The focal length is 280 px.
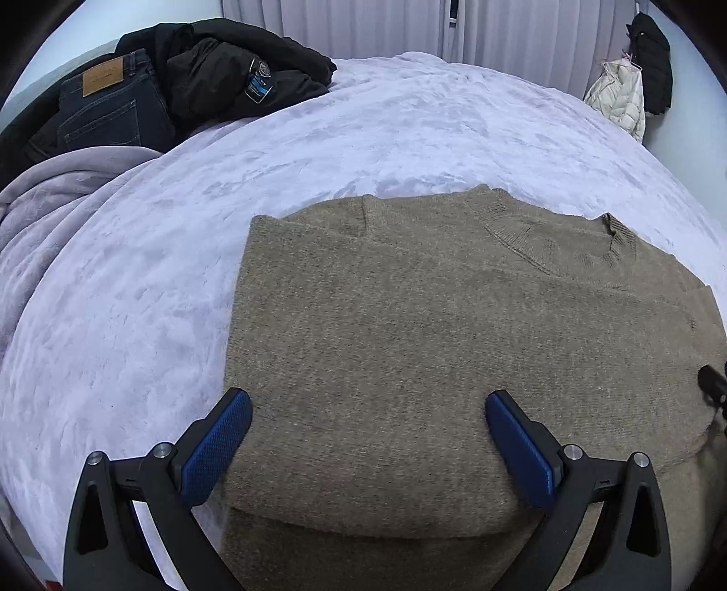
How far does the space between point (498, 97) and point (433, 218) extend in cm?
55.8

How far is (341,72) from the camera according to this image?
2.048ft

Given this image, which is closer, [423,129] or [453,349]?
[453,349]

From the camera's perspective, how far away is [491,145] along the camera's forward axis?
0.259 m

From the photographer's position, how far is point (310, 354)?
0.375ft

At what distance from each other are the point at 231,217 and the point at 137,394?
147mm

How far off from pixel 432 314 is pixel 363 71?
886 millimetres

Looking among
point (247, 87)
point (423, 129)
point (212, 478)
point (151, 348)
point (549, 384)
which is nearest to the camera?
point (212, 478)

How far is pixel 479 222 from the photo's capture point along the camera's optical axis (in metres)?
0.171

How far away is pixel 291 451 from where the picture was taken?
0.089m

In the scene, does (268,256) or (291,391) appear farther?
(268,256)

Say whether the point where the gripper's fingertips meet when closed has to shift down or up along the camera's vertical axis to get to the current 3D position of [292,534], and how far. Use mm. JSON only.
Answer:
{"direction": "down", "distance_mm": 46}

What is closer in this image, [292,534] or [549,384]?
[292,534]

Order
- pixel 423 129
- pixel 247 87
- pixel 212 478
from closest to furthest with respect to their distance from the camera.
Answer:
1. pixel 212 478
2. pixel 423 129
3. pixel 247 87

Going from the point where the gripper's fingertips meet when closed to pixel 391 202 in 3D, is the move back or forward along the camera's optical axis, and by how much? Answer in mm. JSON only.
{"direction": "forward", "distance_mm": 50}

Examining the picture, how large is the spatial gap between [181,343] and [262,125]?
37.7 centimetres

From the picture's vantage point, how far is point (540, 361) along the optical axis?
0.355 ft

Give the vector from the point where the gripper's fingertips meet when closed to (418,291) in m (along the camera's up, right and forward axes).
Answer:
(0.044, 0.025, 0.002)

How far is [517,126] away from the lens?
31.9 cm

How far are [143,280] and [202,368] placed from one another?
103 millimetres

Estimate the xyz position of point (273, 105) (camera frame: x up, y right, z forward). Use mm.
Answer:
(351, -158, 367)

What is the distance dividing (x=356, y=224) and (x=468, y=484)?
147 mm

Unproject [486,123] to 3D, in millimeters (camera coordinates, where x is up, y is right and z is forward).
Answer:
(264, 171, 305)

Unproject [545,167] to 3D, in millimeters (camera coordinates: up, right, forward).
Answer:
(162, 205, 241)

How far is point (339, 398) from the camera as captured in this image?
103 millimetres

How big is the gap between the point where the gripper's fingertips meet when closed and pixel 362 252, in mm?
67

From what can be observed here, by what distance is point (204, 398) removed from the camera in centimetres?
11.1
